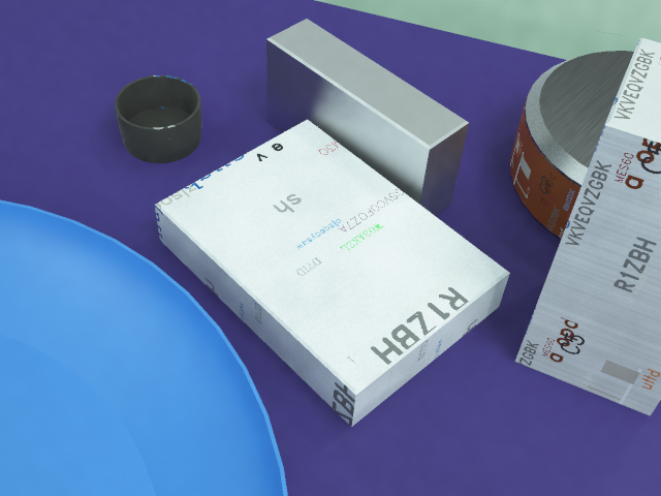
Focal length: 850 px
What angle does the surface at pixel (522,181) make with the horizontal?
Roughly 90 deg

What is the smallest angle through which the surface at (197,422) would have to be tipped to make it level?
Roughly 33 deg

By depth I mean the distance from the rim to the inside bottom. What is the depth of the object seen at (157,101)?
Roughly 1.4 centimeters

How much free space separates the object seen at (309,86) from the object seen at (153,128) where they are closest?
Roughly 2.5 centimeters

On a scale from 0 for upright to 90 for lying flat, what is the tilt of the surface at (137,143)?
Roughly 3 deg

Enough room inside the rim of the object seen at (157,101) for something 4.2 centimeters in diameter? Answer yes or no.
No

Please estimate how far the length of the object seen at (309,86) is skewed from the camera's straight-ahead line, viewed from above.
Roughly 47 deg

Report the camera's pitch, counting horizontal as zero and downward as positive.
Roughly 49 deg

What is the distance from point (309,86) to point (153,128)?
Roughly 5.8 centimeters

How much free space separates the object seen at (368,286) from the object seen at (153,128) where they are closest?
Roughly 2.8 centimeters

